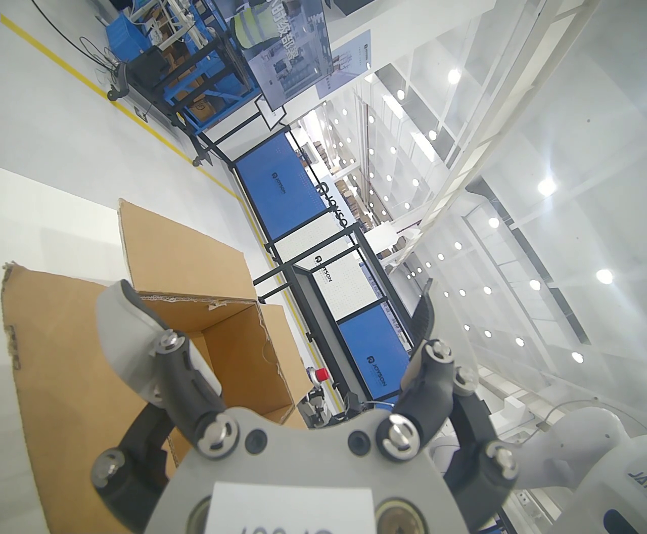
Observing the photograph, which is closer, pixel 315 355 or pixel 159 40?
pixel 159 40

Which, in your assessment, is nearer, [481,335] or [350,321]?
[350,321]

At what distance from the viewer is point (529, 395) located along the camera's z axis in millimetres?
4897

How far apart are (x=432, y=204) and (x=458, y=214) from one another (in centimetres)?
83.1

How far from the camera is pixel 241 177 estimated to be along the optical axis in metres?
3.62

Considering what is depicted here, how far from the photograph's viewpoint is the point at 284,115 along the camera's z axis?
119.76 inches

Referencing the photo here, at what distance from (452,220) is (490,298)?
197.3 centimetres

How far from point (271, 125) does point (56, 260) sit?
325.9 cm

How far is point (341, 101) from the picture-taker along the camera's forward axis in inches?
189.19

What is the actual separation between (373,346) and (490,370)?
16.701 ft

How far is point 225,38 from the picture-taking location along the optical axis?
6.250ft

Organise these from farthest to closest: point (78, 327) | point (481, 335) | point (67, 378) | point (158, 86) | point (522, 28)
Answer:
point (481, 335) → point (522, 28) → point (158, 86) → point (78, 327) → point (67, 378)

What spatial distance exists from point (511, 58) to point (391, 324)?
4.04 metres

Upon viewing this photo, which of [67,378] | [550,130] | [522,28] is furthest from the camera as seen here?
[550,130]

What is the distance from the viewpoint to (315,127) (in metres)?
4.68

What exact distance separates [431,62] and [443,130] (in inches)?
45.28

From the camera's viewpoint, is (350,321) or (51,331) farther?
(350,321)

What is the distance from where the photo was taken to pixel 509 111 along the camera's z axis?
3.62 m

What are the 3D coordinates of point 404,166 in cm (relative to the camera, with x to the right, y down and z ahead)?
(219.2, -240.2, 548.4)

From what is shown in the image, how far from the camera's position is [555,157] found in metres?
3.42

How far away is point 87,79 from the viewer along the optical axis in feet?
4.99

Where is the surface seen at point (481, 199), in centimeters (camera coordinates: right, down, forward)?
(355.0, -147.4, 483.5)

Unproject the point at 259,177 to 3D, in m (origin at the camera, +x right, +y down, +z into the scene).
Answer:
(-0.733, -1.379, 3.552)
